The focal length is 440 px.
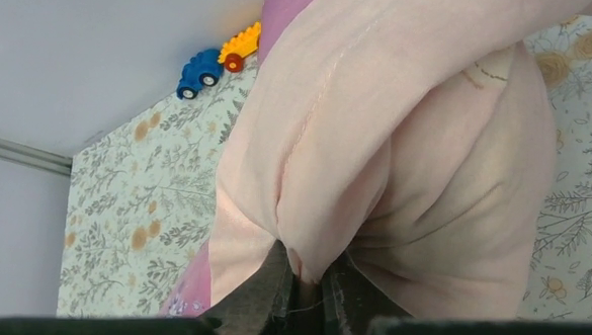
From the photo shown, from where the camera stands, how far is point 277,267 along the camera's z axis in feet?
0.351

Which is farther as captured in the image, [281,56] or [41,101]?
[41,101]

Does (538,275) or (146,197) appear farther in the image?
(146,197)

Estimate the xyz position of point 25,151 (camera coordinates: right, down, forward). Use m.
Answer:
(-0.543, -0.032, 0.897)

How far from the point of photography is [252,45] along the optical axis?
64.8 centimetres

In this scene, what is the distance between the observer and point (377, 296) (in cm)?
8.8

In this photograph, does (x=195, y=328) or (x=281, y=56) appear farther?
(x=281, y=56)

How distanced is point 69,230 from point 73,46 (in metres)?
0.372

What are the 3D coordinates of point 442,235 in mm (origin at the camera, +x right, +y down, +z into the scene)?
(46, 21, 134)

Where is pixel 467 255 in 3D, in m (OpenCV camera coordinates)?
(0.055, 0.028, 0.136)

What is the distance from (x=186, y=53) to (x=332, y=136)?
0.653 meters

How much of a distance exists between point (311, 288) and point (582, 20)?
1.382 ft

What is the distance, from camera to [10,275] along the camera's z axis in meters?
0.811

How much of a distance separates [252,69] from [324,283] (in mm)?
587

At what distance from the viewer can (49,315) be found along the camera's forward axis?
0.837 meters

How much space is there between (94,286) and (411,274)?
73.3cm

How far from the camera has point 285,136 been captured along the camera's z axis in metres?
0.114

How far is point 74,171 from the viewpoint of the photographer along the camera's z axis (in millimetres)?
913

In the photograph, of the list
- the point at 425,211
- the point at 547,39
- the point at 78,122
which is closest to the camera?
the point at 425,211

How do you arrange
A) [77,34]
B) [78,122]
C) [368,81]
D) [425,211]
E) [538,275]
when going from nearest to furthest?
[368,81] < [425,211] < [538,275] < [77,34] < [78,122]

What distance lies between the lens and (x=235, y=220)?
14.2cm

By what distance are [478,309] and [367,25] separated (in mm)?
96

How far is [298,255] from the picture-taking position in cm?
11.1
